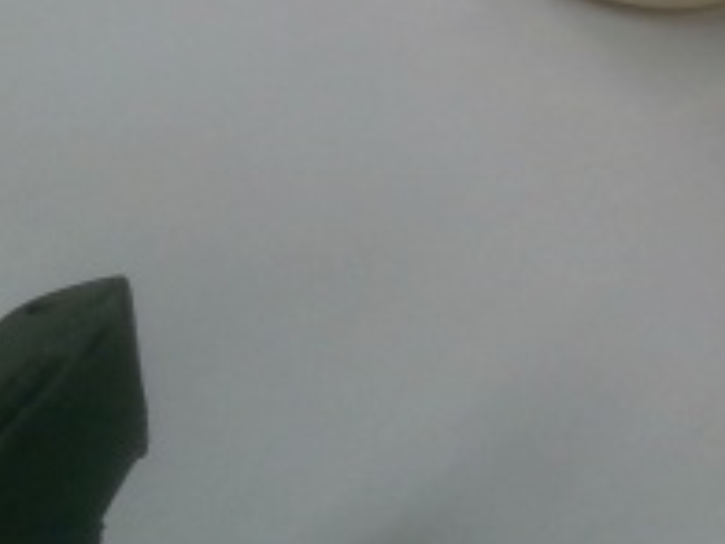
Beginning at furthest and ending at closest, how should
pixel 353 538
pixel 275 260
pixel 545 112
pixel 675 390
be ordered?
1. pixel 545 112
2. pixel 275 260
3. pixel 675 390
4. pixel 353 538

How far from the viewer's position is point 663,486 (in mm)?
157

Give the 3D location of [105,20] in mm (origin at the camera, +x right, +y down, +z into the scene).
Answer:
(-82, -81, 263)

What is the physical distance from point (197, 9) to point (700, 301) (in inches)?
7.19

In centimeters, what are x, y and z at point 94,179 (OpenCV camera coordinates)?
(-6.9, -2.4, 21.4)

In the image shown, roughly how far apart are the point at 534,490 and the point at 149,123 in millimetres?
145

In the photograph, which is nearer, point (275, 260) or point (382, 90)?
point (275, 260)

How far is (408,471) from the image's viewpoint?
0.523 ft

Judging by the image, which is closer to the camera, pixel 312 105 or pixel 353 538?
pixel 353 538

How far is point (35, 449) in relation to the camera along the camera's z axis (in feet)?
0.23

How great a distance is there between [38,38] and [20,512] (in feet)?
0.72

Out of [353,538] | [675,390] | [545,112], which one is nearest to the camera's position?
[353,538]

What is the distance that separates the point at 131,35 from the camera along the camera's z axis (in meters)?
0.26

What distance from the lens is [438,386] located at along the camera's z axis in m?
0.17

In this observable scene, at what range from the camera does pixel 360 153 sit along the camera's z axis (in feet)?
0.72

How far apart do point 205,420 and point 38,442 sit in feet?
0.32

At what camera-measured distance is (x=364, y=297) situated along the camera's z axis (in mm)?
188

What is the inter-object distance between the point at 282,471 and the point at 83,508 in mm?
84

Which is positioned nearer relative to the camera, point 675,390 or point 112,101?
point 675,390

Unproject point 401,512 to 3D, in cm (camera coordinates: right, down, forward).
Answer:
(0.8, 4.6, 15.4)

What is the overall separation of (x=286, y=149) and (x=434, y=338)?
73 millimetres

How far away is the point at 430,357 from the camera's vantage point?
177 millimetres

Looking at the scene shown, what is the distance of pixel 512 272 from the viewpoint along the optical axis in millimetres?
193
